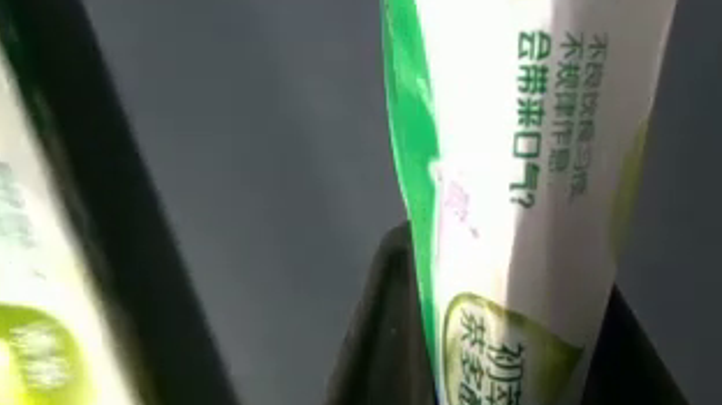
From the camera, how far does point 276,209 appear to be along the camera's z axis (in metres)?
0.241

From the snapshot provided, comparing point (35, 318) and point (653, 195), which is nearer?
point (35, 318)

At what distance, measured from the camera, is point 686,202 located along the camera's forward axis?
0.813 ft

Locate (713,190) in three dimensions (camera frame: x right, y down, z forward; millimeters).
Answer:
(120, -4, 249)

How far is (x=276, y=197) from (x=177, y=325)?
0.162 ft

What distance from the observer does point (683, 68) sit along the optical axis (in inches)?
10.29

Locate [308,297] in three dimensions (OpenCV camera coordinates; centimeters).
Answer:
(-1.6, 2.9, 23.3)

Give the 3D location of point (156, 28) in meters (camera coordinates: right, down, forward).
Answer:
(-0.065, -0.055, 0.257)

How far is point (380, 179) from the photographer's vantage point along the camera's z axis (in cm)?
24.8

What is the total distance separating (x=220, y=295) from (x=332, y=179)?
5.0 centimetres

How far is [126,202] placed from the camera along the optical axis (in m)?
0.239

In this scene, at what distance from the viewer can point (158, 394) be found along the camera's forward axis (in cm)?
22.3

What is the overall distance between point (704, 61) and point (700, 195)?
5.0cm

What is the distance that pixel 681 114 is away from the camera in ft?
0.841

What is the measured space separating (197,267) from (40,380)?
69 millimetres

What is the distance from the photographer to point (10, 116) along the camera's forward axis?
191mm

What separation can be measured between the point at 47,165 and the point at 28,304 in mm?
37

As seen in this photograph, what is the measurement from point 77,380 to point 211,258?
0.223 feet

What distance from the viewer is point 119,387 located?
0.580 feet

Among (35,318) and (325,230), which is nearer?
(35,318)
